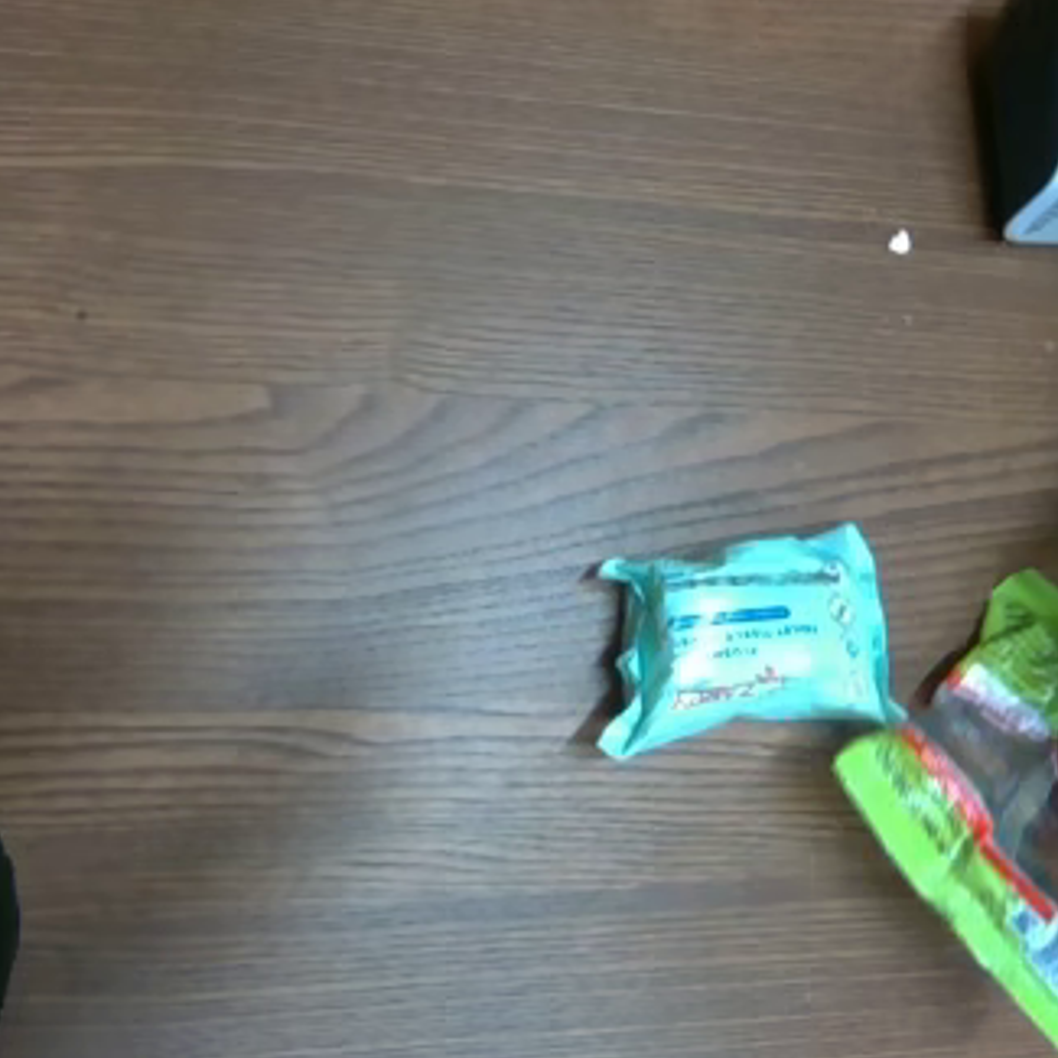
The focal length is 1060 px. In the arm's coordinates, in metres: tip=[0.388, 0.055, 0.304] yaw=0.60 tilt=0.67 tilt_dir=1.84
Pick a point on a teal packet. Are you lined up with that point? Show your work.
Teal packet: pixel (756, 642)
Spot straight below the gripper: (341, 739)
Gap right in the image ~ 0.147 m
Gap up in the image ~ 0.038 m
Image right, in the arm's axes = (cos(yaw), sin(yaw)) = (cos(0.60), sin(0.60)) = (0.825, 0.565)
Image up, in the arm's axes = (-sin(yaw), cos(yaw)) = (-0.565, 0.825)
Move = gap right * image right + gap up * image up = 0.147 * (0.825, 0.565) + 0.038 * (-0.565, 0.825) = (0.100, 0.114) m
New position = tip + move = (0.388, 0.055) + (0.100, 0.114) = (0.488, 0.169) m
Distance to move = sqrt(0.100**2 + 0.114**2) = 0.152 m
Lined up (within 0.02 m)? 0.152 >= 0.02, so no
